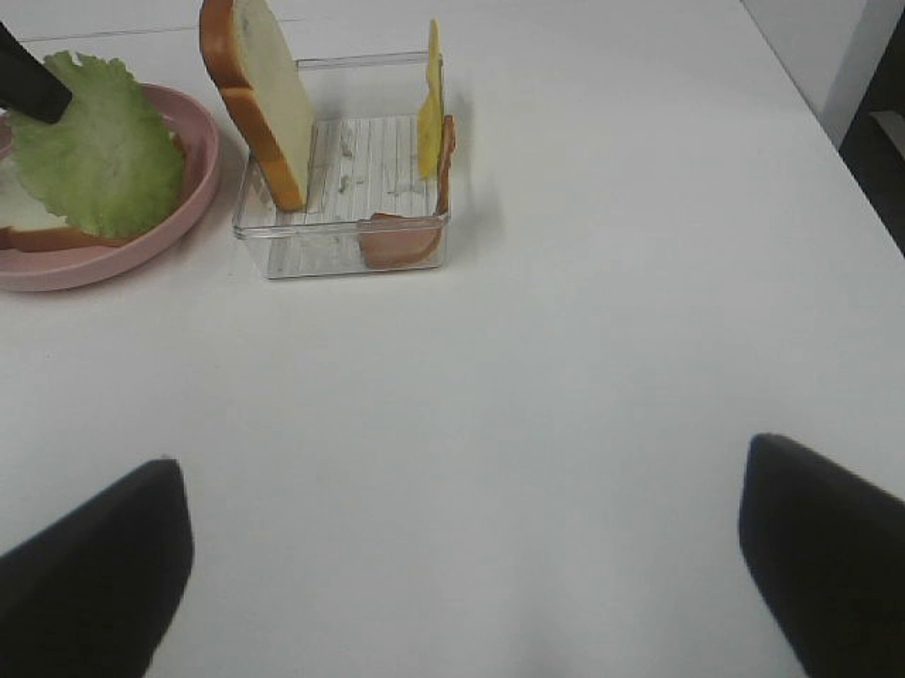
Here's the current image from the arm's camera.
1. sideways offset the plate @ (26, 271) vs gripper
left: 25.2 centimeters
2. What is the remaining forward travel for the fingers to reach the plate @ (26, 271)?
31.9 centimeters
